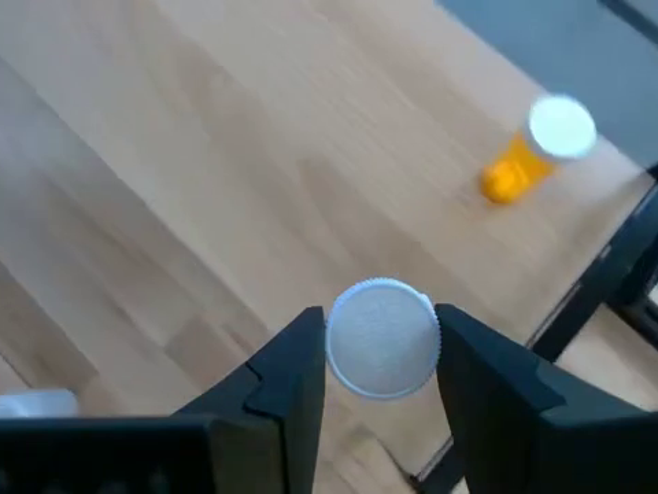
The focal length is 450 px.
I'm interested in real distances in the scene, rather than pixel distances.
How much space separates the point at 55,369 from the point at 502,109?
36.4cm

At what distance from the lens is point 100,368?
34.6 cm

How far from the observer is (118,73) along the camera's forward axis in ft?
0.79

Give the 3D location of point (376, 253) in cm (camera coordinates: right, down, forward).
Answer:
(2.3, 0.3, 21.8)

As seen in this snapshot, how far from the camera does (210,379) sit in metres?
0.35

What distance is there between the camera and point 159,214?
8.68 inches

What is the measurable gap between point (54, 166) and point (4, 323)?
0.441 ft

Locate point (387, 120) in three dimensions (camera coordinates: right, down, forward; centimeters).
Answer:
(3.1, -6.8, 23.7)

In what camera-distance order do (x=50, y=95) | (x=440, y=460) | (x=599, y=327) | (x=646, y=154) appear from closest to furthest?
(x=440, y=460) < (x=50, y=95) < (x=599, y=327) < (x=646, y=154)

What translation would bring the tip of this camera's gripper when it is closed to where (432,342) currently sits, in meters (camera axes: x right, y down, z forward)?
(0.009, 0.002, -0.010)

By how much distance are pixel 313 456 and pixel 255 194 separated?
0.16m

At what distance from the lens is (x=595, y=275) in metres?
0.19

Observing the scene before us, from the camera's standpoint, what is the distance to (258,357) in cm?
7.8

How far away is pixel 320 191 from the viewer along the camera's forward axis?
22.5cm

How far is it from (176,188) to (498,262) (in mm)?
164

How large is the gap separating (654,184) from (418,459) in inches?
7.38

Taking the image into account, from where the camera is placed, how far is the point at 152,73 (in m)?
0.24

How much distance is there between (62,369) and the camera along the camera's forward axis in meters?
0.34

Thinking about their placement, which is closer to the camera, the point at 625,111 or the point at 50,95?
the point at 50,95

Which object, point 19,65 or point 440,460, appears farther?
point 19,65

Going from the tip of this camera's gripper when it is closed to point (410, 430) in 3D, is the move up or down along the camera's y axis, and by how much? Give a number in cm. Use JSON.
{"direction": "down", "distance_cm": 6.3}

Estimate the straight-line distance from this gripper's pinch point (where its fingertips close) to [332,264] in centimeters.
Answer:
10.9

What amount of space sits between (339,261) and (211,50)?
14.1cm

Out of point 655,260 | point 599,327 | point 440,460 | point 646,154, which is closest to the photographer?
point 440,460

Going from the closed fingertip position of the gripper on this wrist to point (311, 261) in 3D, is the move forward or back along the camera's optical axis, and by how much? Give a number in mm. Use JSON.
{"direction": "forward", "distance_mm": 108}

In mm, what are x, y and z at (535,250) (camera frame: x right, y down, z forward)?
(104, 2, 220)

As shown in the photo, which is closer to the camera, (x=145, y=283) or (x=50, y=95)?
(x=50, y=95)
